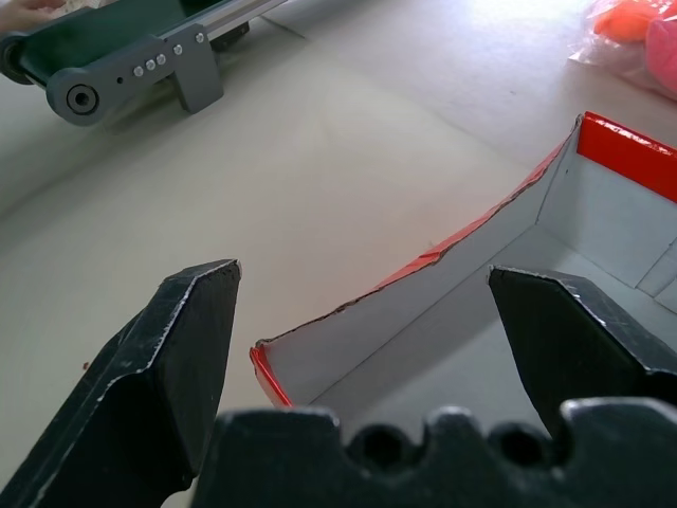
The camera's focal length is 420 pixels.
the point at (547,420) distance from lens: 0.080 m
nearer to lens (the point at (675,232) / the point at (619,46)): the point at (675,232)
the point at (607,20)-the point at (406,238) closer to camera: the point at (406,238)
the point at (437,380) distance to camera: 0.194 m
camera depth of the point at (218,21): 0.345 m
